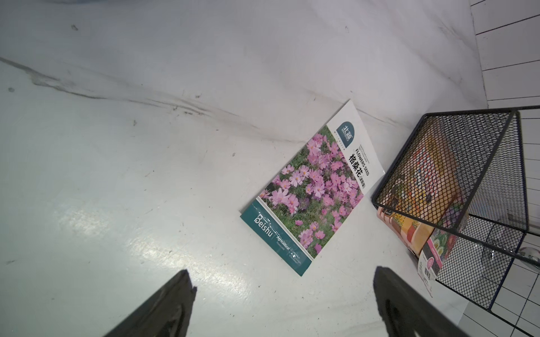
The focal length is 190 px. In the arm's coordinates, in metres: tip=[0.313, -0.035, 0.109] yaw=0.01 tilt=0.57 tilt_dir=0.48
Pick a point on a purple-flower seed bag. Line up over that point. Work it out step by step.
Purple-flower seed bag: at (315, 190)
Spot straight below the gripper: (223, 204)
Offset right in the picture ≈ 0.109 m
Offset up in the picture ≈ -0.005 m, after correcting for the viewing angle (in raw pixels, the point is above the landing spot)
Picture right, in the arm's axes = (cos(yaw), sin(yaw)) = (cos(0.01), sin(0.01)) = (1.000, 0.010)
Picture up, in the arm's axes = (-sin(yaw), cos(yaw)) = (-0.010, 1.000)
Move = offset right × picture right + offset up × picture up = 0.109 × (1.000, 0.010) + (-0.005) × (-0.010, 1.000) = (0.109, -0.004) m
Target = tip + move = (0.313, -0.035) + (0.109, -0.004) = (0.422, -0.039) m
Distance to move = √(0.109² + (-0.004)²) = 0.109 m
Lined up already (within 0.02 m)? 0.109 ≥ 0.02, so no
